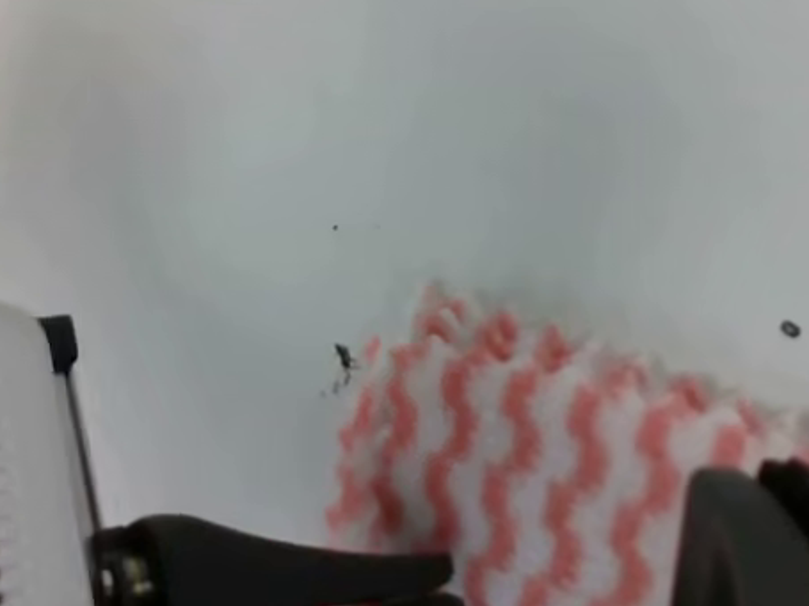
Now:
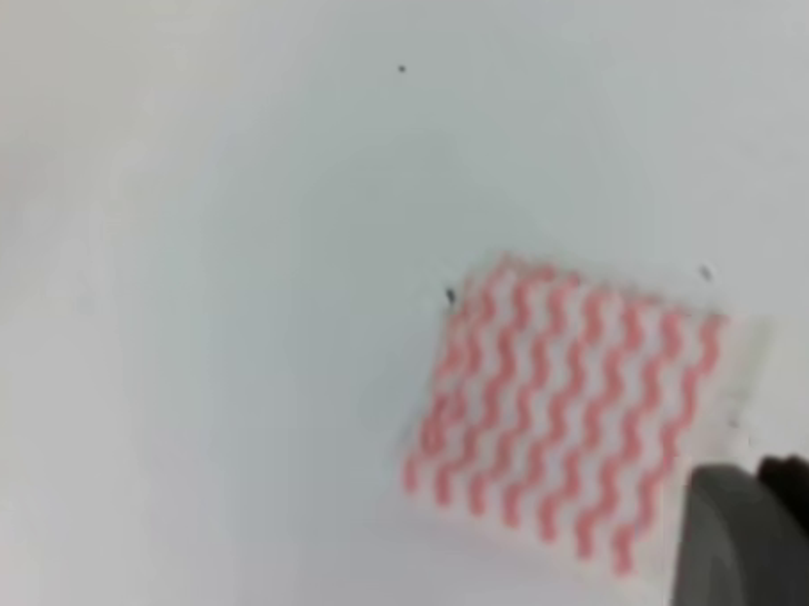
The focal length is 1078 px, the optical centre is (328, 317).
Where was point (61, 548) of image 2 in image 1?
out of view
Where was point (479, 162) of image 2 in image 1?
[375, 278]
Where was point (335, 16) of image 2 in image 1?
out of view
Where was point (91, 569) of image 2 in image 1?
out of view
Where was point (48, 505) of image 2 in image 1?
out of view
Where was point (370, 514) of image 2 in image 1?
out of view
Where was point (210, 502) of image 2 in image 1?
out of view
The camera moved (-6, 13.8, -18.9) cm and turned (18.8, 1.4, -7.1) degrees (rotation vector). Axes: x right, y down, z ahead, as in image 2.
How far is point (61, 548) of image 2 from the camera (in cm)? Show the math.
Same point in image 1: out of view, so can't triangulate
Estimated depth ≈ 46.7 cm
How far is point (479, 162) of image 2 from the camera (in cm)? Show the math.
Same point in image 1: (375, 278)
Lens distortion: small
Without the rotation = (375, 278) rotated by (-18.8, -1.4, 7.1) degrees = (332, 645)
Disparity in y = 645 - 162 = 483 px
Pixels from centre = 645 - 317 = 328 px
Depth = (focal length · move down - pixels from centre · move ahead) / disparity = (1078 · 13.8 - 328 · (-18.9)) / 483 = (14876.4 - (-6199.2)) / 483 = 21075.6 / 483 = 43.6 cm
